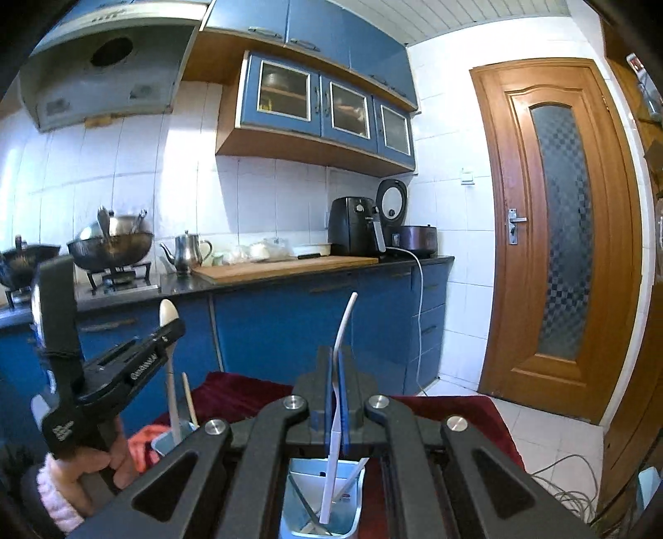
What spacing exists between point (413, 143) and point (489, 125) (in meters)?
0.528

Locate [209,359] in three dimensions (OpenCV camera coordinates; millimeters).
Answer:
(-319, 189, 591)

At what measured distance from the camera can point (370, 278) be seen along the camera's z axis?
938 mm

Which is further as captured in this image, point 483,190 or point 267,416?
point 483,190

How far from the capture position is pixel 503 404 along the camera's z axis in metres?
1.071

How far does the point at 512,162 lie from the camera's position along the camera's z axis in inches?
36.42

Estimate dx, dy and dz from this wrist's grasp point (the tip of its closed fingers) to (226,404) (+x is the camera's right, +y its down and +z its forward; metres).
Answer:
(-0.196, 0.178, 0.276)

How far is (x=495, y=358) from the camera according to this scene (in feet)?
3.768

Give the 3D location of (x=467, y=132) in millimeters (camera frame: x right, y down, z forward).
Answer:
(763, -870, 1086)

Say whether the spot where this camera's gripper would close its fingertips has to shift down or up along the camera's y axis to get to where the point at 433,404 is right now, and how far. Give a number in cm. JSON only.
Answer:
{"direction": "down", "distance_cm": 17.0}

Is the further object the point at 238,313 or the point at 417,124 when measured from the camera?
the point at 417,124

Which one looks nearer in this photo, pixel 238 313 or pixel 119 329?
pixel 119 329

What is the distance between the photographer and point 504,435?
0.267 metres

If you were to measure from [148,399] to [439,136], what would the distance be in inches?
70.76

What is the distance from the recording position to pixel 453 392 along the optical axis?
52.21 inches

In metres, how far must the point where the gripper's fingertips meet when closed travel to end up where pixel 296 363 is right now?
0.680

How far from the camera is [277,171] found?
1176 millimetres

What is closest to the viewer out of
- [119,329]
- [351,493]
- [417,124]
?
[351,493]

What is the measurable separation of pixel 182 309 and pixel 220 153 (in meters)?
0.799

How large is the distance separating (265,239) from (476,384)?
1.444m

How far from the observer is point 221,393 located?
1.432 feet

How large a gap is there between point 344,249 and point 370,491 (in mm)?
1010

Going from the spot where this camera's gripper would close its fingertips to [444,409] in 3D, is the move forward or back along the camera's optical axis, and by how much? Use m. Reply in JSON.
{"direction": "forward", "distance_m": 0.242}

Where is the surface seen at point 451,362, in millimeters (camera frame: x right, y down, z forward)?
(741, 462, 1402)

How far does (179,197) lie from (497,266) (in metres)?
1.546

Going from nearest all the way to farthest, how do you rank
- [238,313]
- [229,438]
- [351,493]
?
[229,438]
[351,493]
[238,313]

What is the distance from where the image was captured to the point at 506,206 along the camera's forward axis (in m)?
1.013
